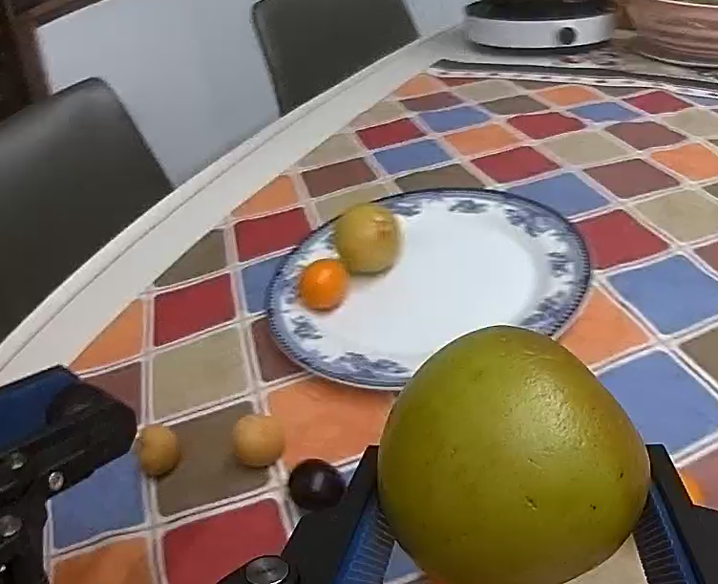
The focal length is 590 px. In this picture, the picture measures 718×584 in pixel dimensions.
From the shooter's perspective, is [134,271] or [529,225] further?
[134,271]

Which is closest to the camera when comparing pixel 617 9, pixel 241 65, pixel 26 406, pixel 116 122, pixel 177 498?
pixel 26 406

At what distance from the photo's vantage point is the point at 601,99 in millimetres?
626

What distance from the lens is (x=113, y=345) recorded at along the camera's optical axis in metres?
0.419

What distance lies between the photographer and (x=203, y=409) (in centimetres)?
34.4

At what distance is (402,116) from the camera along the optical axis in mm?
672

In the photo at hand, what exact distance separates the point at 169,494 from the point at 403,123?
0.488 metres

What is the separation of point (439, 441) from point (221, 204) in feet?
1.707

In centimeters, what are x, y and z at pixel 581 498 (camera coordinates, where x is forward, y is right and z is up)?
(8.0, 3.2, -3.1)

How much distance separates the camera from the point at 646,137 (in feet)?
1.720

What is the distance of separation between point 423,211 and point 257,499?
0.865 feet

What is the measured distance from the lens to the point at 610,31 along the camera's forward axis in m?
0.794

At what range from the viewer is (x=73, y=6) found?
904 millimetres

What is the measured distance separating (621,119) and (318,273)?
1.293 feet

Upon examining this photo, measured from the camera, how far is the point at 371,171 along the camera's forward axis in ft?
1.834

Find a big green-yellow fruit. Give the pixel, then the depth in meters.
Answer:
(514, 462), 0.082 meters

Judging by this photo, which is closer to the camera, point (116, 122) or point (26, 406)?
point (26, 406)

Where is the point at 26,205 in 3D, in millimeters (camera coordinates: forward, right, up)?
(813, -533, 130)
